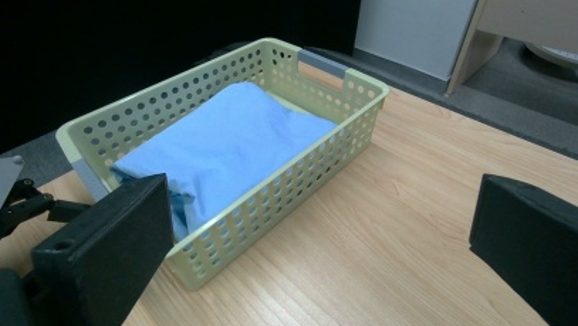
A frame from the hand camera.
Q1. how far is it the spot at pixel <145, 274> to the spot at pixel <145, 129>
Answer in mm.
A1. 335 millimeters.

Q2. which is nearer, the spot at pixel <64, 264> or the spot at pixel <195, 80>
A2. The spot at pixel <64, 264>.

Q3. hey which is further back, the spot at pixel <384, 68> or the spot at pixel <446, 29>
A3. The spot at pixel <384, 68>.

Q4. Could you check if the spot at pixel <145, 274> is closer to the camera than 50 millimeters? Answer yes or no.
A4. No.

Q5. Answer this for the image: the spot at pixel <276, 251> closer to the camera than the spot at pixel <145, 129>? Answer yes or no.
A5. Yes.

